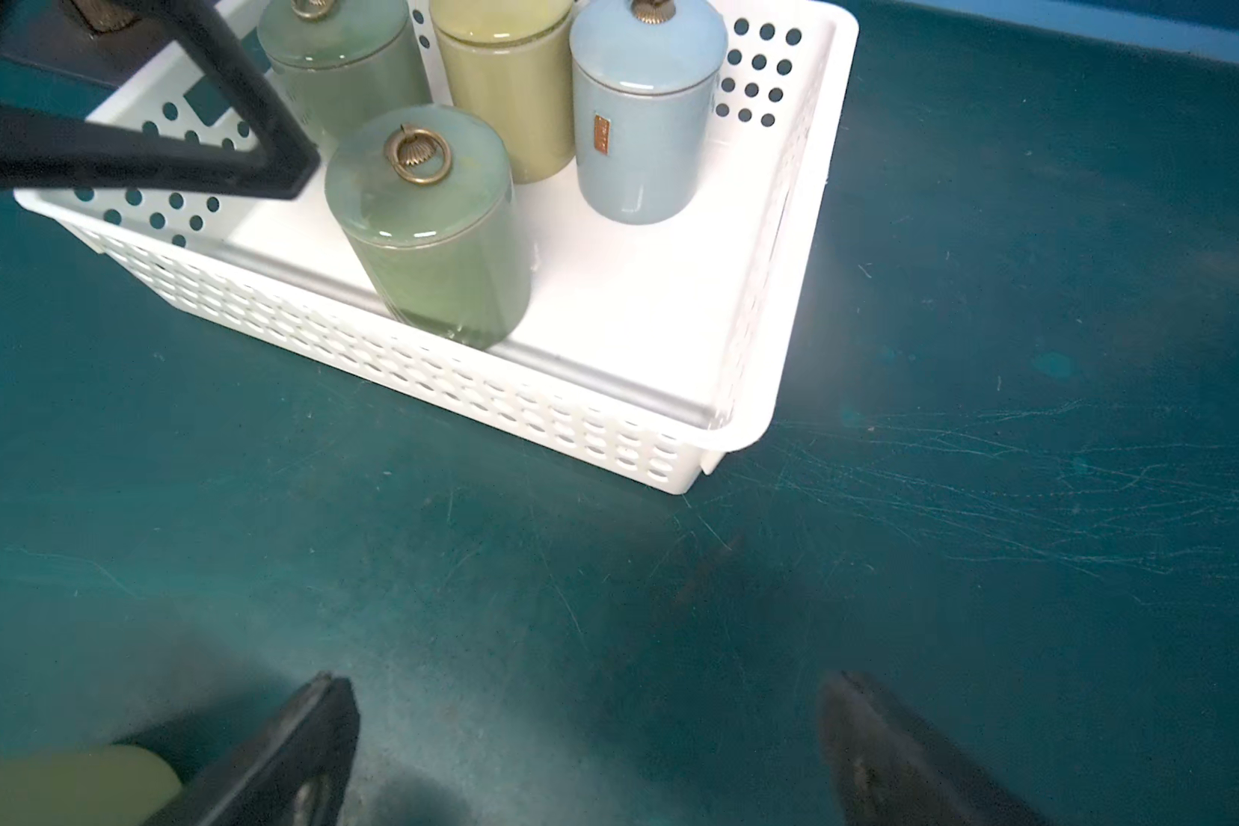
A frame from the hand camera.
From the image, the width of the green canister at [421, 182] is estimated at 2.9 in.
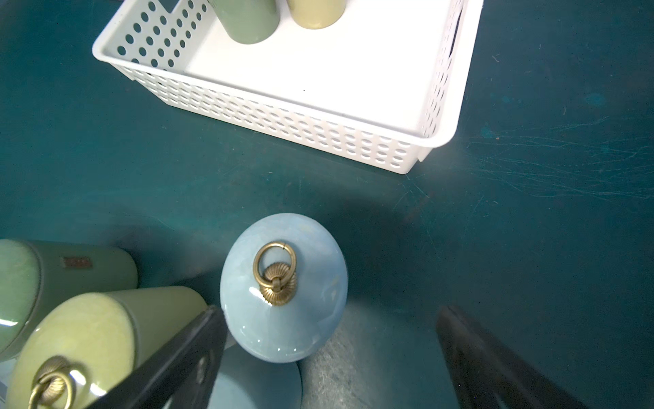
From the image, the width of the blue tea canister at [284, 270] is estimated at 3.2 in.
